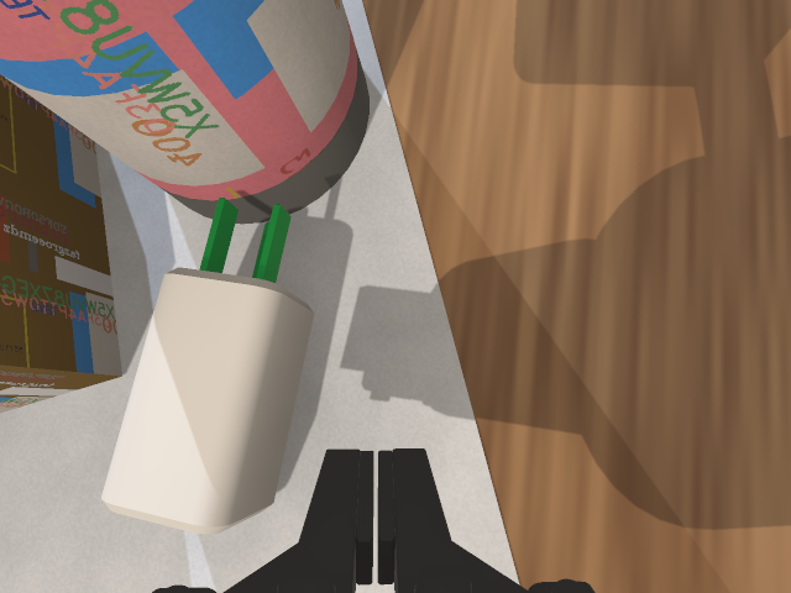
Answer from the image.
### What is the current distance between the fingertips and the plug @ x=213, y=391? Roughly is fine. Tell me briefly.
3 cm away.

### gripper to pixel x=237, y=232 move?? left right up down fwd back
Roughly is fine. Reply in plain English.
Estimate: 4 cm to the left, 3 cm up and 6 cm forward.

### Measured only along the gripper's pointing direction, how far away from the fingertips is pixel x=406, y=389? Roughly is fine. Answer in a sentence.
That'd be 3 cm.

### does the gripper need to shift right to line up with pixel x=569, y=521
Yes.

